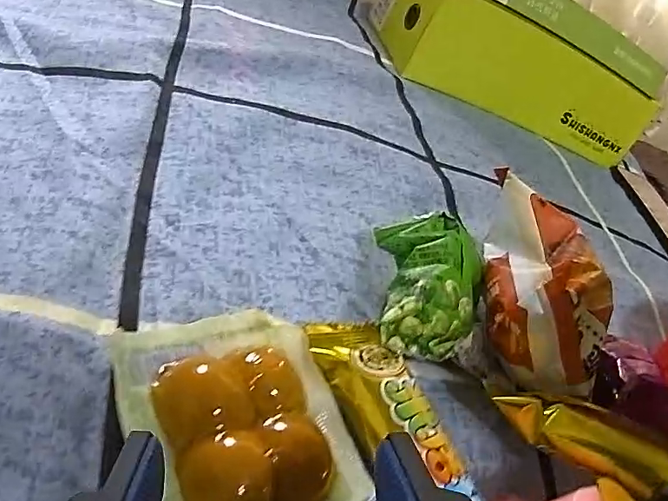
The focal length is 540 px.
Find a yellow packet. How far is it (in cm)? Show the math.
Pixel: (381, 399)
Opposite edges: (359, 446), (431, 406)
Size in pixels = sqrt((431 - 359)^2 + (446 - 406)^2) = 82 px
True size ≈ 2.6 cm
Distance from the camera = focal length * true size / size in pixels = 540 * 2.6 / 82 = 17.1 cm
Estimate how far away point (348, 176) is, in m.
0.262
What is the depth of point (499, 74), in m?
0.384
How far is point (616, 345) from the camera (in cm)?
20.9
